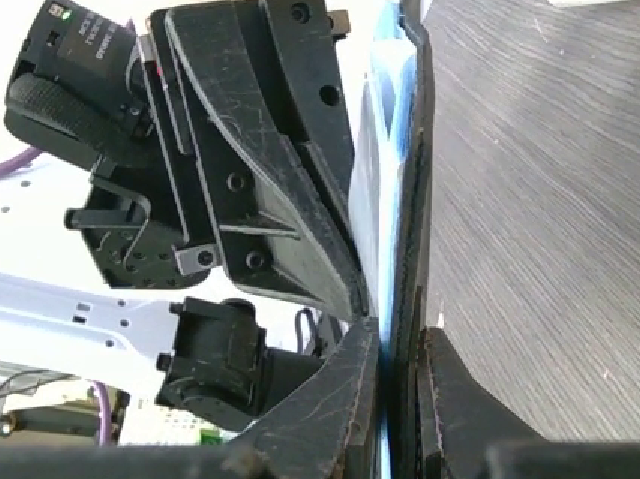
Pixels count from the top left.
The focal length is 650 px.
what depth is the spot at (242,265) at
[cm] Approx. 24.3 centimeters.
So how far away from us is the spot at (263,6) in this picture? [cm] Approx. 23.0 centimeters.
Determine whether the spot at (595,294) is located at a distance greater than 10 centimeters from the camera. Yes.
